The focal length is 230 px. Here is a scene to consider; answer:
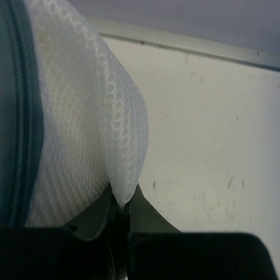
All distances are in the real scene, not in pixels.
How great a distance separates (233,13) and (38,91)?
0.221 metres

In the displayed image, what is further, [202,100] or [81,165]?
[202,100]

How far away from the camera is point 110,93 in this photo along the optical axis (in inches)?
5.57

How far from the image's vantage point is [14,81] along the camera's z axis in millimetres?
164

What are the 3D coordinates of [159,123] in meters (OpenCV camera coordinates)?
(0.021, -0.018, 0.253)

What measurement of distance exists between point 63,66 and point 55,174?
0.075 meters

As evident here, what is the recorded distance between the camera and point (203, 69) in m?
0.281

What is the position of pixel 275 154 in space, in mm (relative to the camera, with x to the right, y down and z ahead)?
(162, 18, 269)

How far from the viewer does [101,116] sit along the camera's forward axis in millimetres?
143

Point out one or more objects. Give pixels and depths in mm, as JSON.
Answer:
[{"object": "bag", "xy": [67, 117], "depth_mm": 160}, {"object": "dark zip", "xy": [17, 117], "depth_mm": 165}]

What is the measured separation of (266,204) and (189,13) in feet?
0.758

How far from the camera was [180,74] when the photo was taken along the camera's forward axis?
273mm

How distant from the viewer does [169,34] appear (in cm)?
28.2

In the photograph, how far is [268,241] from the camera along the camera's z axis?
24.3cm

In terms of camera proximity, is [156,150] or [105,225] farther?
[156,150]

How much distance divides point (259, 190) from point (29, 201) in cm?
23.4

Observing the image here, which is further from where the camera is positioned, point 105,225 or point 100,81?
point 100,81

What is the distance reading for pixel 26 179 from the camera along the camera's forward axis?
0.540ft
